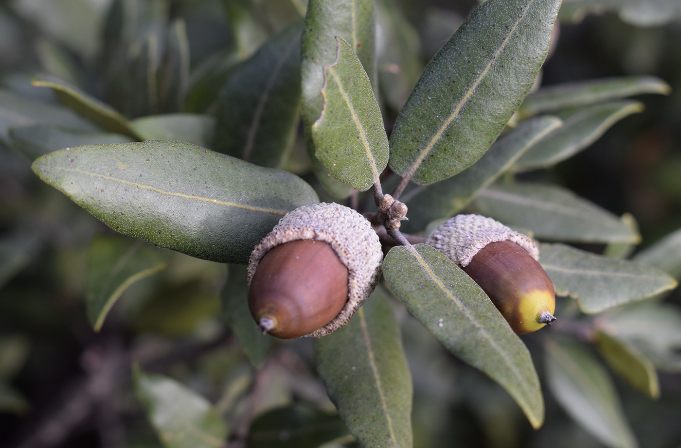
the acorn at pixel 313,270 physical width (cm): 1.4
the green leaf at pixel 178,196 span across (cm): 1.3
distance from camera to the acorn with yellow tip at pixel 500,267 (cm): 8.4
